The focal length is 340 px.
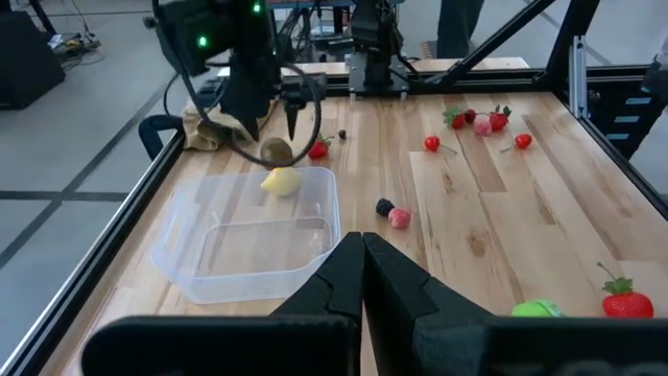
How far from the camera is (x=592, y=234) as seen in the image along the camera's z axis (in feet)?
1.398

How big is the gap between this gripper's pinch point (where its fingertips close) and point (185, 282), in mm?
329

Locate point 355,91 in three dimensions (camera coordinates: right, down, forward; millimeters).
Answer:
(40, -212, 718)

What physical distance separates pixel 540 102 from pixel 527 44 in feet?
7.933

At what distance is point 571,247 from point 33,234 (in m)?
2.186

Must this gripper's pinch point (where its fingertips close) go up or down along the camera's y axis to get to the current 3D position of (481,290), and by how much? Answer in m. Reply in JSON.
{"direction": "down", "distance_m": 0.093}

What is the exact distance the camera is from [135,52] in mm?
3450

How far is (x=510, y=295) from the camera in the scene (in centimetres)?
37.2

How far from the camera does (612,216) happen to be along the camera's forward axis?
44.7 centimetres

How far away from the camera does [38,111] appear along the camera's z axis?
2.632 metres

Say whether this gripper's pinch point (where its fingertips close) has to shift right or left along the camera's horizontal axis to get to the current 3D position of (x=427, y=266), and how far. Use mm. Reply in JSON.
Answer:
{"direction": "right", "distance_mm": 99}

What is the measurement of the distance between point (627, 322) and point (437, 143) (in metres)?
0.559

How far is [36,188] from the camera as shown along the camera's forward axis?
1934 millimetres

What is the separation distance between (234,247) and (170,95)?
106.21 inches

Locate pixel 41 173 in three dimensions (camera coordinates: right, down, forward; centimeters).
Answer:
(-179.7, -10.5, 203.4)

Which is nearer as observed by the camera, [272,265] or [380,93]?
[272,265]

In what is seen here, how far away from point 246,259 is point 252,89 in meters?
0.224

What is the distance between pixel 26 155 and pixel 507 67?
2.803 meters

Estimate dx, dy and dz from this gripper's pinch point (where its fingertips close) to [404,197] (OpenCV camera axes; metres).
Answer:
(0.089, -0.009, 0.382)

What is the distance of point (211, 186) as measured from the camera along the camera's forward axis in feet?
1.721

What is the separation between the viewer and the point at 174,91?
2.748 m

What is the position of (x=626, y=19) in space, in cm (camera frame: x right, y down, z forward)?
(249.9, -147.8, 288.3)

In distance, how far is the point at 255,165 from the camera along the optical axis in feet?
1.845

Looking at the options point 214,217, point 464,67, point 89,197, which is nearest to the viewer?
point 214,217

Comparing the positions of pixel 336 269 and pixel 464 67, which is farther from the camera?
pixel 464 67

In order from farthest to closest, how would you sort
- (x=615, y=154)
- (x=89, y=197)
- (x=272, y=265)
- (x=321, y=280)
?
(x=89, y=197) > (x=615, y=154) > (x=272, y=265) > (x=321, y=280)

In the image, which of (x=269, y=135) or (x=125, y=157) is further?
(x=125, y=157)
